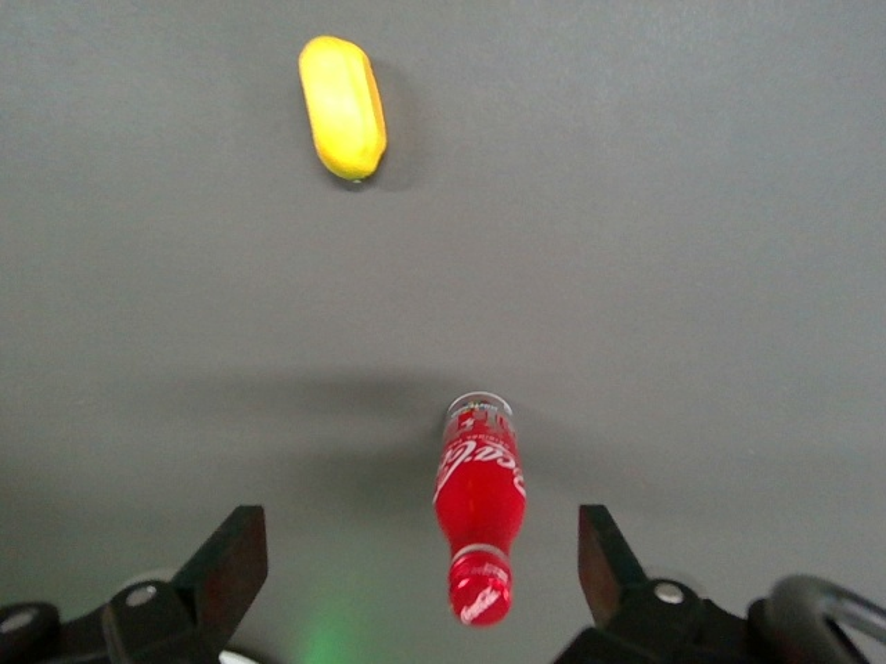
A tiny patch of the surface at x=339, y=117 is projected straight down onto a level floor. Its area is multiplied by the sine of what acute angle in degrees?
87
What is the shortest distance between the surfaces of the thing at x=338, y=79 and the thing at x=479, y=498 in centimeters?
16
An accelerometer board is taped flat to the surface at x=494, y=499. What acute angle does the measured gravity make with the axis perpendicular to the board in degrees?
77
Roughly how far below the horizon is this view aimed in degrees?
76
